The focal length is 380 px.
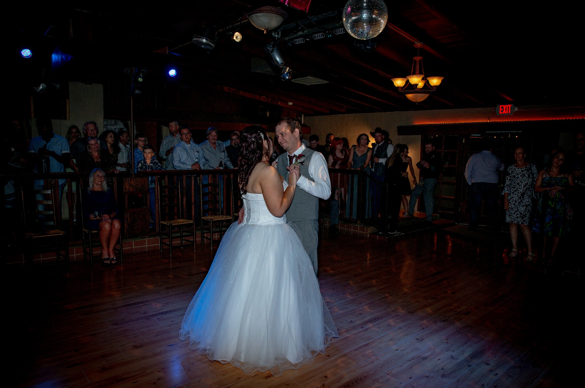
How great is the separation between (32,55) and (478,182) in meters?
8.03

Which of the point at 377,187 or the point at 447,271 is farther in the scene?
the point at 377,187

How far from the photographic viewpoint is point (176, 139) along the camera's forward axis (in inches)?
286

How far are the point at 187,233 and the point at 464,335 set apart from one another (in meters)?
4.49

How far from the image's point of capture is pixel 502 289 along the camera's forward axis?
443cm

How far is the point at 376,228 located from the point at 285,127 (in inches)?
180

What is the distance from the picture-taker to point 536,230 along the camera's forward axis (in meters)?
5.60

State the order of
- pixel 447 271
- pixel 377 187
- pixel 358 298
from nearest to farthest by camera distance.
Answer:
pixel 358 298
pixel 447 271
pixel 377 187

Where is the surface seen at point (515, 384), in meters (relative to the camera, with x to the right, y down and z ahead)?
(1.51, 1.29, 2.59)

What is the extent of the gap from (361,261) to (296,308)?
2.87m

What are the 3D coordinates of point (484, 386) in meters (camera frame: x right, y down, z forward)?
(1.28, 1.28, 2.55)

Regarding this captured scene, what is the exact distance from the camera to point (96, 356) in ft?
9.20

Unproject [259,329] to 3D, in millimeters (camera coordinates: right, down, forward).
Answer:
(-224, 921, 2604)

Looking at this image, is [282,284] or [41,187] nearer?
[282,284]

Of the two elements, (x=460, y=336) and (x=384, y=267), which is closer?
(x=460, y=336)

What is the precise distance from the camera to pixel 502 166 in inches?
296

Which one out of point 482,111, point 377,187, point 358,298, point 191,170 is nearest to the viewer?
point 358,298

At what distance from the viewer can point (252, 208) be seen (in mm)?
2893

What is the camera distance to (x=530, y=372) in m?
2.74

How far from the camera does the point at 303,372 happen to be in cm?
265

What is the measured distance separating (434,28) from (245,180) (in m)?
4.03

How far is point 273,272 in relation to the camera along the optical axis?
2.74 metres

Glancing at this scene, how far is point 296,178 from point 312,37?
11.8ft
